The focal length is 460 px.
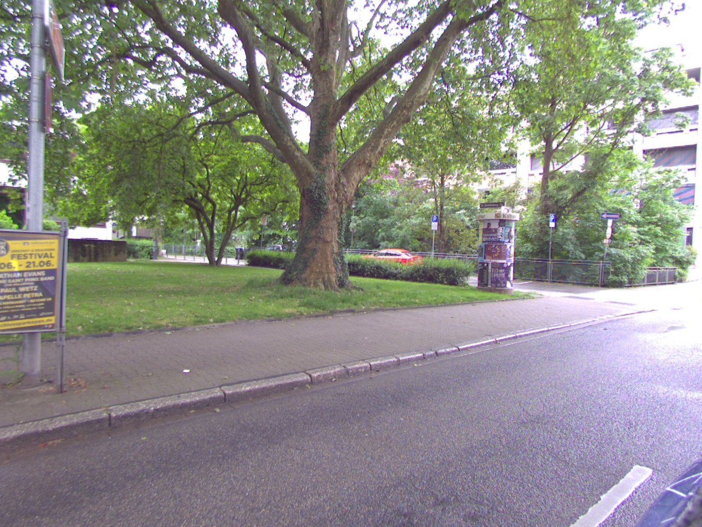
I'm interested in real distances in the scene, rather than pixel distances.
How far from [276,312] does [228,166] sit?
57.2ft

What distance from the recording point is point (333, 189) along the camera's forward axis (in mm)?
12304

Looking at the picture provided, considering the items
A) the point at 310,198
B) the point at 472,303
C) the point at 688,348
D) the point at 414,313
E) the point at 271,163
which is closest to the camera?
the point at 688,348

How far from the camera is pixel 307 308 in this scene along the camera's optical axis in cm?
980

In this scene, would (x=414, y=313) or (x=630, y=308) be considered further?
(x=630, y=308)

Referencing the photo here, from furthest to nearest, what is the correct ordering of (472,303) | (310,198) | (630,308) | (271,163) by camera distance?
(271,163), (630,308), (472,303), (310,198)

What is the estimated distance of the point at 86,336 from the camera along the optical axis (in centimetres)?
645

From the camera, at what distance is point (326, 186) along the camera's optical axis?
12082 mm

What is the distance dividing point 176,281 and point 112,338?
8.02 metres

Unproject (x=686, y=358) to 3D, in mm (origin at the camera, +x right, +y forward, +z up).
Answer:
(5168, 7681, -1416)

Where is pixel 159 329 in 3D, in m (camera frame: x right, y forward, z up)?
(-3.10, 7.24, -1.03)

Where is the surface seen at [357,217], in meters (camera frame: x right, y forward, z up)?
(0.43, 33.52, 3.23)

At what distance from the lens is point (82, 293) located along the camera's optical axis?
10.5 metres

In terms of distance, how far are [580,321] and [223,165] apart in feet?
62.7

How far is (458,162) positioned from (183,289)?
1654 cm

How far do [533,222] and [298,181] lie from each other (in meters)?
17.7

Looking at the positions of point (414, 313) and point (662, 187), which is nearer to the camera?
point (414, 313)

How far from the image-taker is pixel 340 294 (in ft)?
37.6

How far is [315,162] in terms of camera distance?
12195 millimetres

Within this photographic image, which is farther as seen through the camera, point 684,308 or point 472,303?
point 684,308

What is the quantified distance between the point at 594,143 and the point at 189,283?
22092 millimetres

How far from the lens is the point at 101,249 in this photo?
24.9 meters

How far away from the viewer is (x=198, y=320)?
26.0 feet
